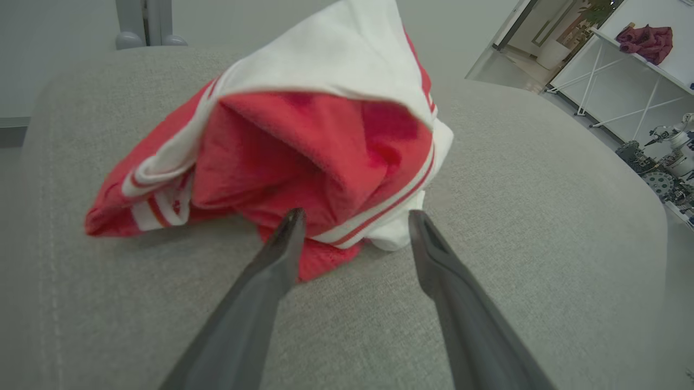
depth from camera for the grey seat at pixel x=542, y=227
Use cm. 25.8 centimeters
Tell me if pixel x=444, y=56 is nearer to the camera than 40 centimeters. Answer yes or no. no
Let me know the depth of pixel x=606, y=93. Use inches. 107.7 inches
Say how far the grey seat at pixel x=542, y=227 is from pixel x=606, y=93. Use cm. 375.2 centimeters
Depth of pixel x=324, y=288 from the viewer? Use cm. 14.5 centimeters
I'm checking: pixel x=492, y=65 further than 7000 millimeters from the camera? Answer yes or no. no
